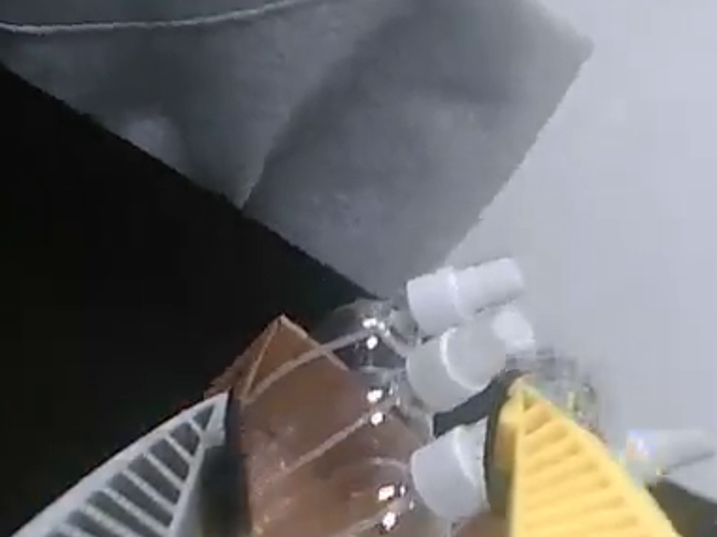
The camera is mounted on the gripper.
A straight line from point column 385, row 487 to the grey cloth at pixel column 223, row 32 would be 25.3 centimetres long.
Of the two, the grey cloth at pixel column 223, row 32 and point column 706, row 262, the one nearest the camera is the grey cloth at pixel column 223, row 32.
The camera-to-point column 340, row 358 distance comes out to 33.0 centimetres.
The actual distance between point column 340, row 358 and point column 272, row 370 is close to 3.3 centimetres.
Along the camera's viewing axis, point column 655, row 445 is 33.8 centimetres out.
